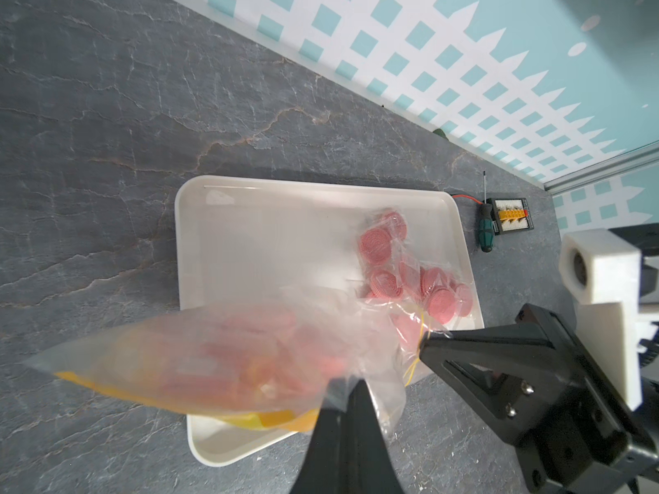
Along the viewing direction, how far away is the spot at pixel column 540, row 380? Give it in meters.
0.158
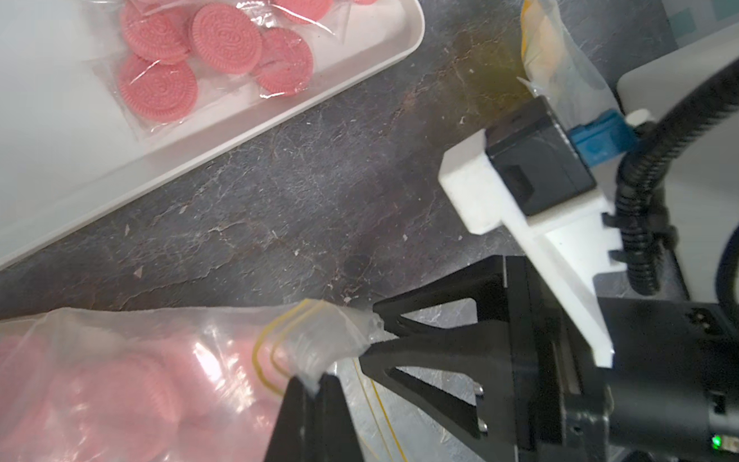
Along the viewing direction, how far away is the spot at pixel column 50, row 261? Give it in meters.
0.184
